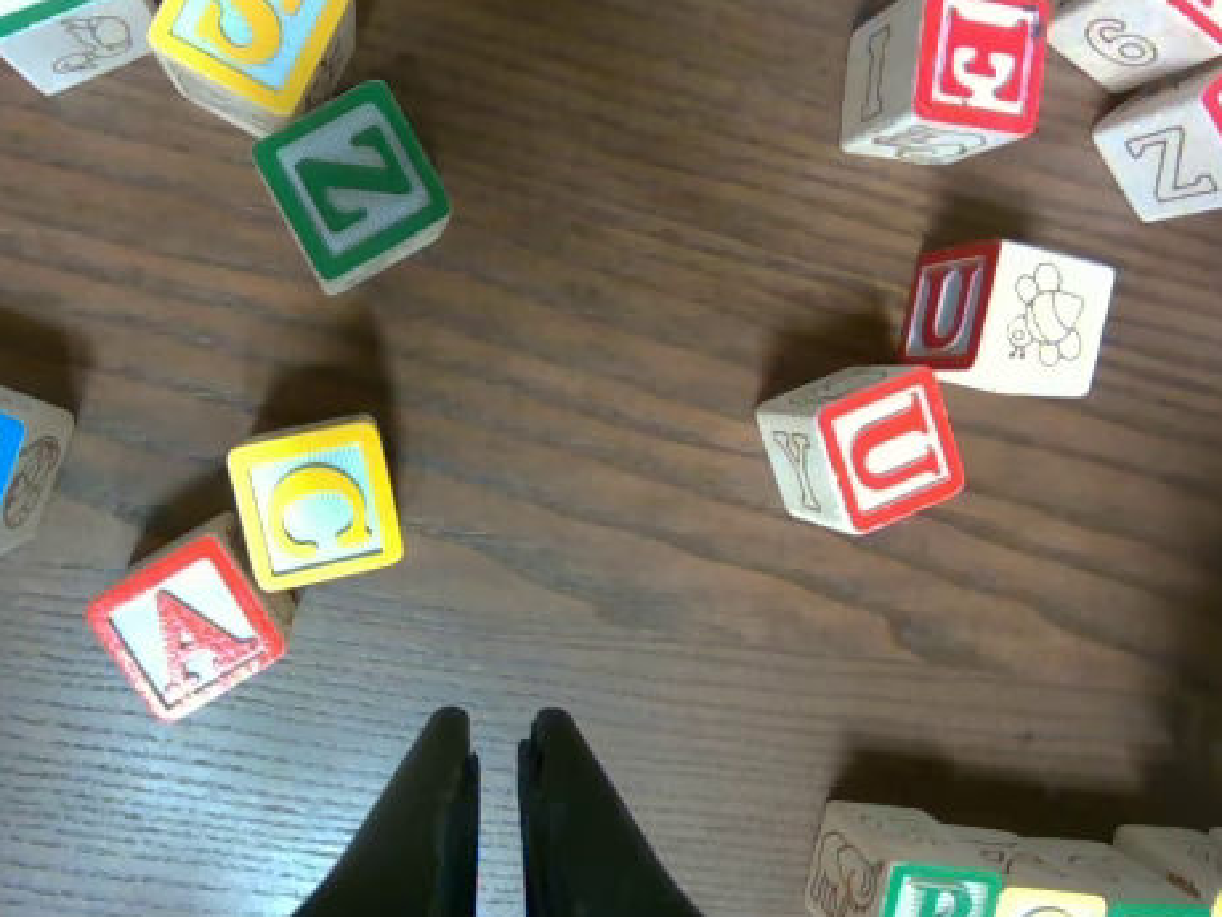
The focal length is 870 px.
Is the yellow cube at 312,479 narrow enough relative to a 2.2 inches gripper opening? yes
In which direction, left or right, would the yellow cube at 312,479 need to slide to be horizontally centred in this wrist-camera image? right
